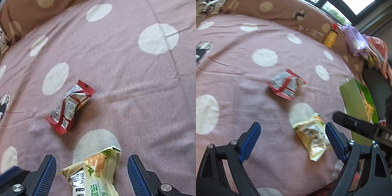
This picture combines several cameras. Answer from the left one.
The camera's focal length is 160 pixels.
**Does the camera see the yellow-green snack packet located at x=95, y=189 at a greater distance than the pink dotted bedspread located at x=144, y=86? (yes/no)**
no

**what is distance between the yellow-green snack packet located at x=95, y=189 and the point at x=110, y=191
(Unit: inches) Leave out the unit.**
0.6

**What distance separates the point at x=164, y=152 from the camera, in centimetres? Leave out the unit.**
14.0

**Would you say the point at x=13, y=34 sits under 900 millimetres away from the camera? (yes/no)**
yes

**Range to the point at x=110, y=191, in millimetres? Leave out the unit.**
125

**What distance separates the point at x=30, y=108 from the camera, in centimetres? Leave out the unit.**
29.1

